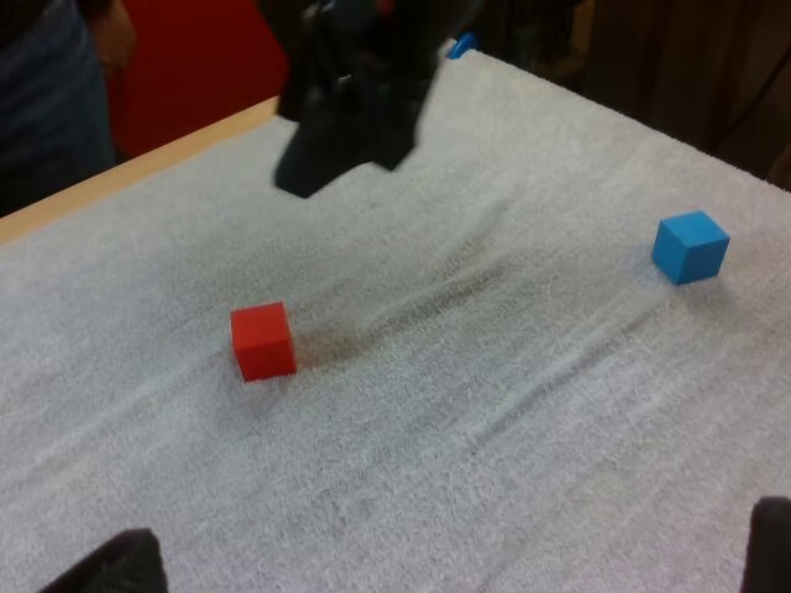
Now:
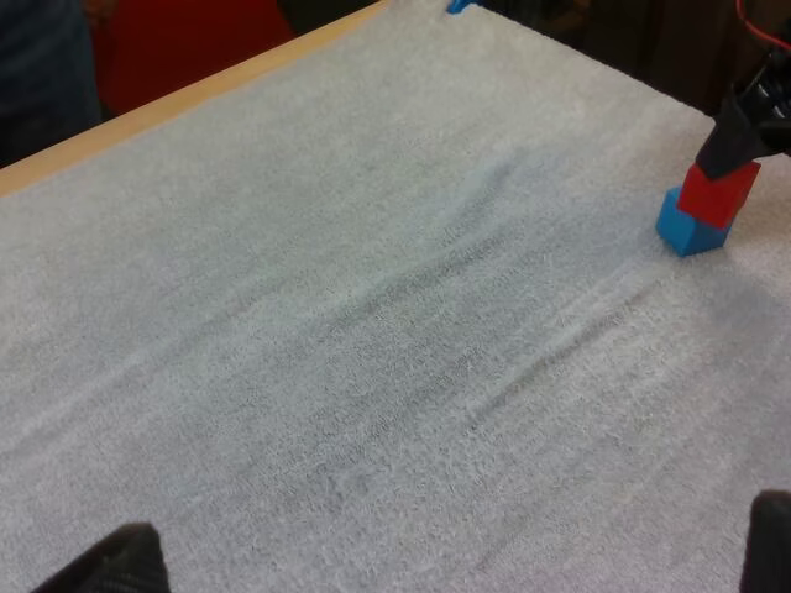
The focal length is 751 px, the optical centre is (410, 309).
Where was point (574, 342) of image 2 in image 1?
[572, 369]
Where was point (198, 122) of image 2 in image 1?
[208, 164]
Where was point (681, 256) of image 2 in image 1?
[676, 285]
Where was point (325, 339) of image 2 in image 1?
[329, 368]
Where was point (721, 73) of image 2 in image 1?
[719, 112]
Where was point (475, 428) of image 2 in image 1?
[475, 453]
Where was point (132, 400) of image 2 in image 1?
[142, 430]
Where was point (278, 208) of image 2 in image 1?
[284, 244]
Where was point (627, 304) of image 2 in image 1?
[623, 332]
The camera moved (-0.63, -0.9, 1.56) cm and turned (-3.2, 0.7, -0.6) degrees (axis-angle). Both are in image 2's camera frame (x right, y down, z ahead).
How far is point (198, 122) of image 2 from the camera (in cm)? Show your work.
In image 1: (208, 164)
Lens distortion: small
With the camera's turn undone = (208, 164) rotated by (3.2, -0.7, 0.6) degrees = (197, 117)
Parallax in y = 117 - 122 = -5 px, too small to triangulate
Estimated depth ≈ 72.6 cm
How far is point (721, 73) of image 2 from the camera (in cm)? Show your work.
In image 1: (719, 112)
Lens distortion: small
With the camera's turn undone = (719, 112) rotated by (3.2, -0.7, 0.6) degrees = (716, 71)
Parallax in x = 716 - 721 = -5 px, too small to triangulate
Estimated depth ≈ 162.7 cm
